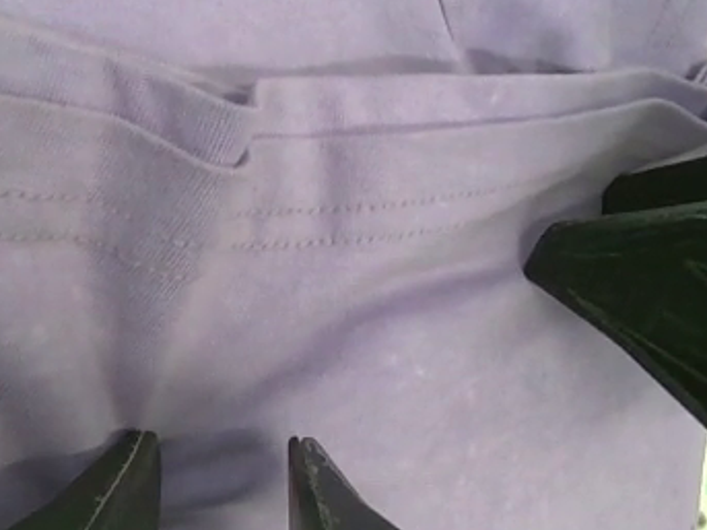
Question: Let me know the depth of the point at (7,306).
[A] 0.438 m
[B] 0.123 m
[C] 0.287 m
[D] 0.188 m
Answer: [B]

Question: Between the point at (330,120) and the point at (141,36), how far is it?
[A] 0.075 m
[B] 0.040 m
[C] 0.021 m
[D] 0.011 m
Answer: [B]

Question: What distance separates the point at (141,36) from the camera?
[A] 0.137 m
[B] 0.214 m
Answer: [A]

Question: Do you think the point at (487,489) or the point at (330,120) is closer to the camera?
[A] the point at (487,489)
[B] the point at (330,120)
Answer: [B]

Question: What distance separates the point at (518,229) from the point at (604,328)?
[A] 0.061 m
[B] 0.122 m
[C] 0.030 m
Answer: [C]

Question: I want to know how far the point at (48,465) is from the camera.
[A] 0.049 m
[B] 0.030 m
[C] 0.080 m
[D] 0.132 m
Answer: [D]

